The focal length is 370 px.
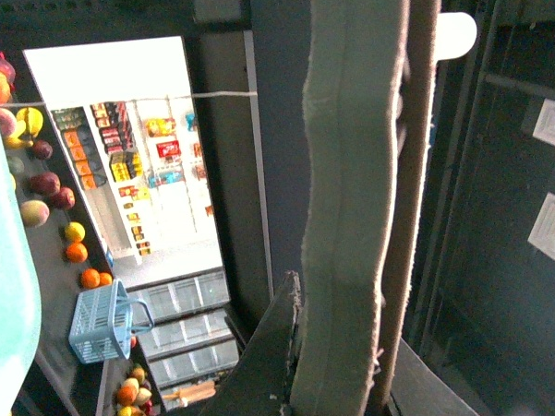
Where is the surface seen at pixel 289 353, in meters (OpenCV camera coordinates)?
(0.002, 0.029, 0.072)

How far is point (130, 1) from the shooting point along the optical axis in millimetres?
501

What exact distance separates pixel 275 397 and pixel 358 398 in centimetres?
1.4

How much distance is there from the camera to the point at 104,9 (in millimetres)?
510

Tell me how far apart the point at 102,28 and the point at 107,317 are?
3.569 feet

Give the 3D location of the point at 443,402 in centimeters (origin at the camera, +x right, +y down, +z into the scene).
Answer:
(2.8, 3.3, 6.2)

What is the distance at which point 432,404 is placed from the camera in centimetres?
6.2

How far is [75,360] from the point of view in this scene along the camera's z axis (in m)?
1.28

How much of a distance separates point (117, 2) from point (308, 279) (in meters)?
0.58

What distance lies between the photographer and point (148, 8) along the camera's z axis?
1.624ft

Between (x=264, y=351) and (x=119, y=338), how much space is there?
4.914 ft

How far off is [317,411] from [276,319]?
22mm

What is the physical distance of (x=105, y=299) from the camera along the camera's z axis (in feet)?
4.61

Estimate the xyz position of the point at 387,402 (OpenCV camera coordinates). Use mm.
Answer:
(20, 35, 65)

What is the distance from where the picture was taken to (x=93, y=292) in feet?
4.73

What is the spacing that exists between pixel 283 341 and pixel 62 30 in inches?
23.97

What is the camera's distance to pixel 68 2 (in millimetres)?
497

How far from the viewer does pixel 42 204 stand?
1122 millimetres
